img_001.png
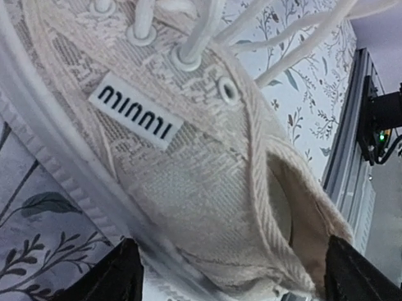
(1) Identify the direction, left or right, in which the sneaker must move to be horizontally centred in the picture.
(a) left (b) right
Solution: (b)
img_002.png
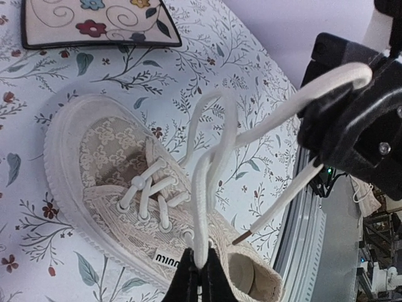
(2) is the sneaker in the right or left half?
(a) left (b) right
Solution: (a)
